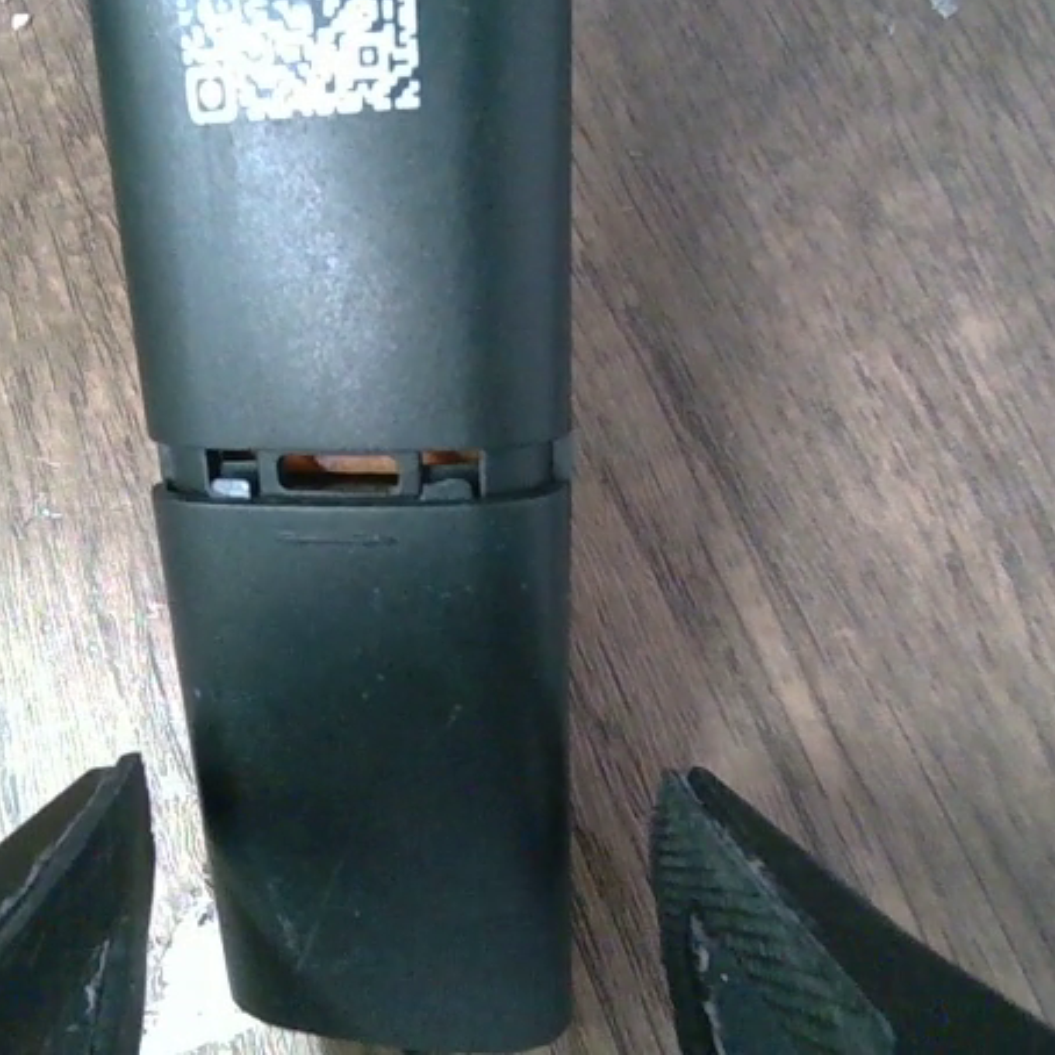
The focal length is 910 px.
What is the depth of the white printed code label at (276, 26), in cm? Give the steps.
Real size: about 1.8 cm
Edges: (181, 33), (418, 18)
Size in pixels = sqrt((418 - 181)^2 + (33 - 18)^2) = 237 px
Depth = focal length * real size / size in pixels = 910 * 1.8 / 237 = 6.9 cm
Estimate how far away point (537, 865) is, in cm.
8.6
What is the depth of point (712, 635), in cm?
11.1
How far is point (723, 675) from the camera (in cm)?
11.0
